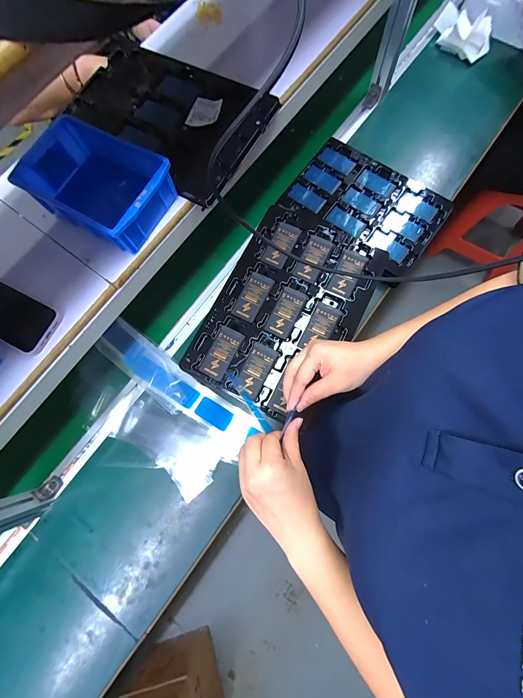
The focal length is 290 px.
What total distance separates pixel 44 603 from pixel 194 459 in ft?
1.17

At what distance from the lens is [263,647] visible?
3.760 ft

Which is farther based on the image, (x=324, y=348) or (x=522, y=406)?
(x=324, y=348)

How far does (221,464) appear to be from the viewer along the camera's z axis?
1.880ft

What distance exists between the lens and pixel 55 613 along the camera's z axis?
20.37 inches

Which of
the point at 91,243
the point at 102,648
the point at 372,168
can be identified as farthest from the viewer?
the point at 372,168

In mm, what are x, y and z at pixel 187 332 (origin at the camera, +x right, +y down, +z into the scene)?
(-165, -35, 636)

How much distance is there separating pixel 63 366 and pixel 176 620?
1.14m

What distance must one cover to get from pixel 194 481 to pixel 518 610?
1.684 feet

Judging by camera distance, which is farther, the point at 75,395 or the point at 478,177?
the point at 478,177

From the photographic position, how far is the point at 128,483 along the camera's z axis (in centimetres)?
56.1

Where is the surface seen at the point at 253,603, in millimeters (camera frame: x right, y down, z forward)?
(-32, 1025, 1158)

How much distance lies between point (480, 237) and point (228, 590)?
6.140ft

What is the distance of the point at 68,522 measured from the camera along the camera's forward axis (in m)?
0.55

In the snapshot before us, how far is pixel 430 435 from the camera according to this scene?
20.0 centimetres

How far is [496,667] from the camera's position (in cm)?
13.8

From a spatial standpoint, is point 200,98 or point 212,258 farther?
point 212,258

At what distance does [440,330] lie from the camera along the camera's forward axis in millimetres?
230

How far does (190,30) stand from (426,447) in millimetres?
780

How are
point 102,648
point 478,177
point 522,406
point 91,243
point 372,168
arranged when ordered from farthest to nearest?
point 478,177, point 372,168, point 102,648, point 91,243, point 522,406

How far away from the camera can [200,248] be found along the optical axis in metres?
0.63

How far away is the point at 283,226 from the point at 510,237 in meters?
1.42

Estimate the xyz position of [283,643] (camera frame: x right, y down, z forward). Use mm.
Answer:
(92, 1237, 1209)
